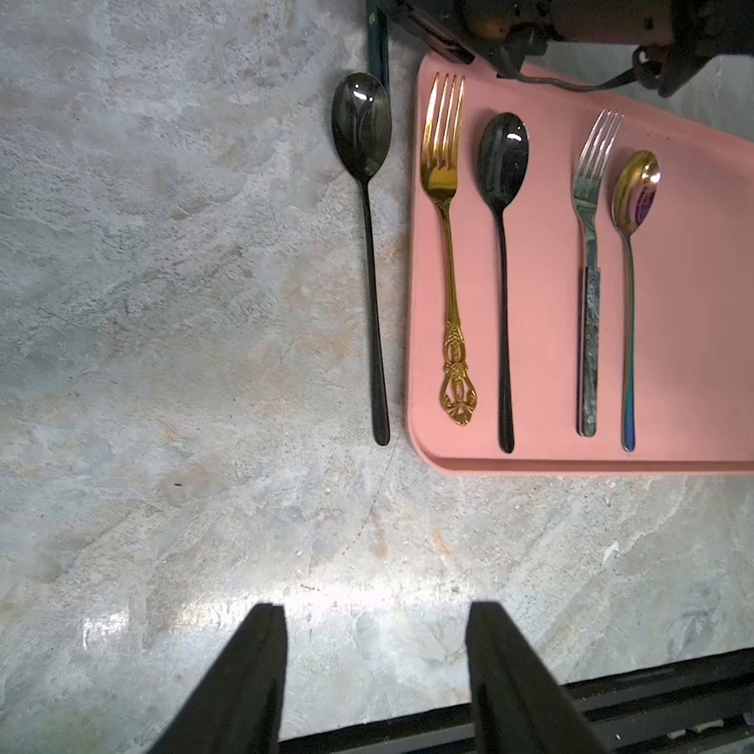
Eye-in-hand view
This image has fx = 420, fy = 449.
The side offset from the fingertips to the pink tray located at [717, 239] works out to 29.8 centimeters to the right.
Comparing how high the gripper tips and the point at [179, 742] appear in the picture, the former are higher.
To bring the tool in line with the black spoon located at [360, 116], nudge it left.
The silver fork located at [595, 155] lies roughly 35.8 centimeters from the fingertips.
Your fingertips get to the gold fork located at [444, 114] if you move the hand 4.5 centimeters to the right, 11.0 centimeters up and 27.1 centimeters forward.
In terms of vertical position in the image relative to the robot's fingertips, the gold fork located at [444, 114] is further up.
